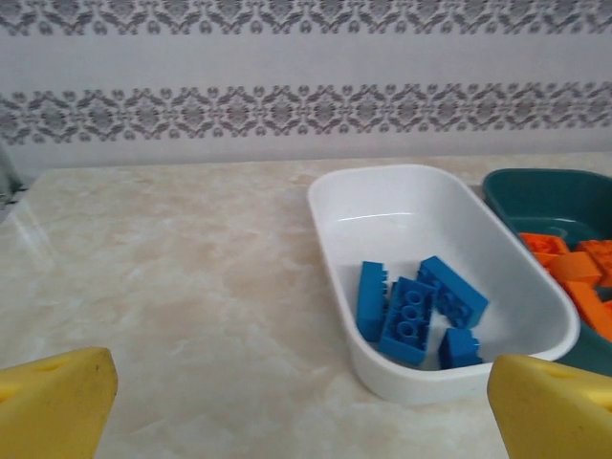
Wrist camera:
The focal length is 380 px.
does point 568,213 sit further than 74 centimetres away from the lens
No
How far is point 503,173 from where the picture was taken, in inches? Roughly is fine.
16 inches
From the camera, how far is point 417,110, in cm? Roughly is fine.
53 centimetres
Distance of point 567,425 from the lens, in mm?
68 millimetres
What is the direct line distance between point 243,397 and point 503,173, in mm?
348 millimetres
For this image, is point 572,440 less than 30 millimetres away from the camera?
No
